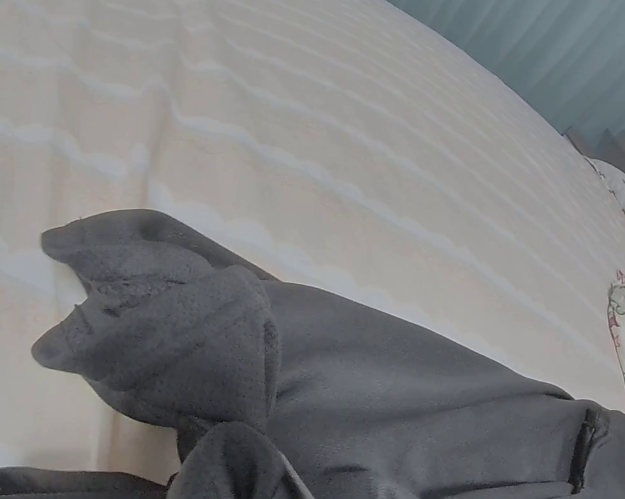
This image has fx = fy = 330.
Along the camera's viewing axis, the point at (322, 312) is 150 millimetres out.
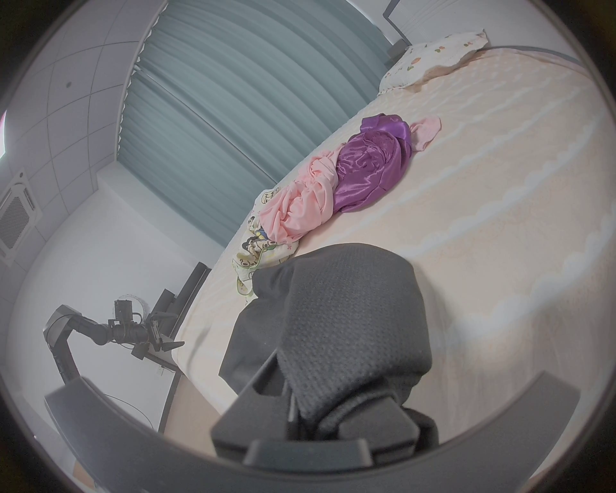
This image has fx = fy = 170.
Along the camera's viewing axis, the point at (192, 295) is 2071 millimetres out.
